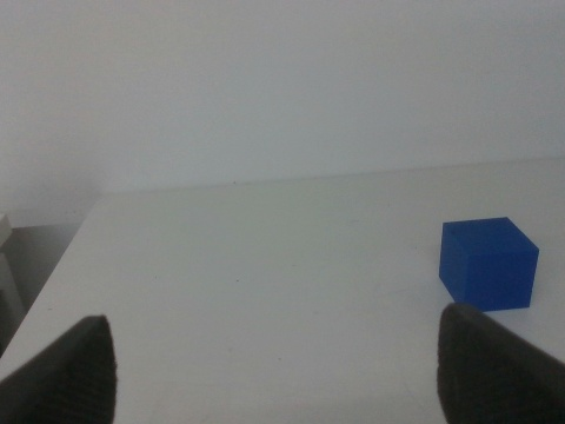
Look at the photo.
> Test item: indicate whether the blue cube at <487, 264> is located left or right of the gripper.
right
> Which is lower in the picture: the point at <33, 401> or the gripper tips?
the point at <33, 401>
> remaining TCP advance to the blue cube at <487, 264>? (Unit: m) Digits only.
0.236
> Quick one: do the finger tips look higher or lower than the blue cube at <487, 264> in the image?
lower
